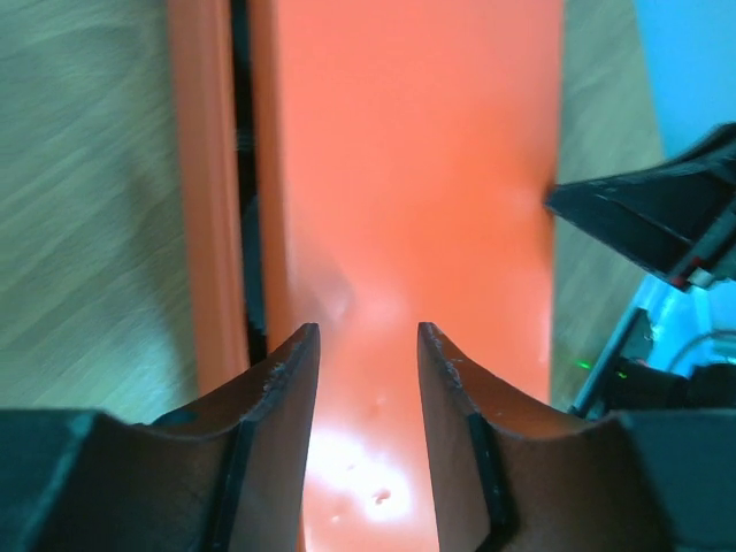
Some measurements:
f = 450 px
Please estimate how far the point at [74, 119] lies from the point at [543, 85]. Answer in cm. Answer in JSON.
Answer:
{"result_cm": 23.8}
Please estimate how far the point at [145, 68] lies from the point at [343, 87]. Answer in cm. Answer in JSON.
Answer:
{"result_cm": 8.9}
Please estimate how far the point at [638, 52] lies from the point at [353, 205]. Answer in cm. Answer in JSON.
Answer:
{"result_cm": 46.4}
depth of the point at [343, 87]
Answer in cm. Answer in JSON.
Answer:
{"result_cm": 17.5}
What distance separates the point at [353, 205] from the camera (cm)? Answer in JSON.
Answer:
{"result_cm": 18.1}
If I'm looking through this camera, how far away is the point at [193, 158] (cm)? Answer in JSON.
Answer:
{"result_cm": 19.5}
